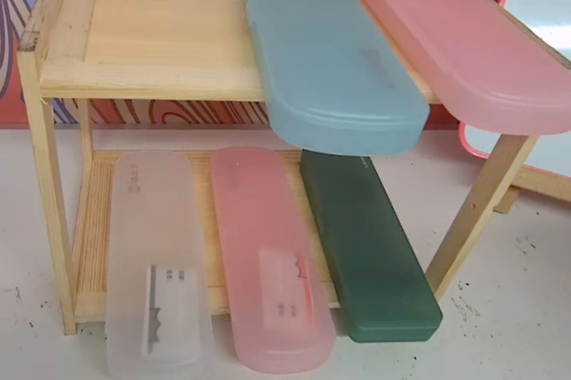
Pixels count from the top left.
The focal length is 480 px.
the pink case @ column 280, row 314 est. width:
2.9 inches
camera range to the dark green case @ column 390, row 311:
14.3 inches
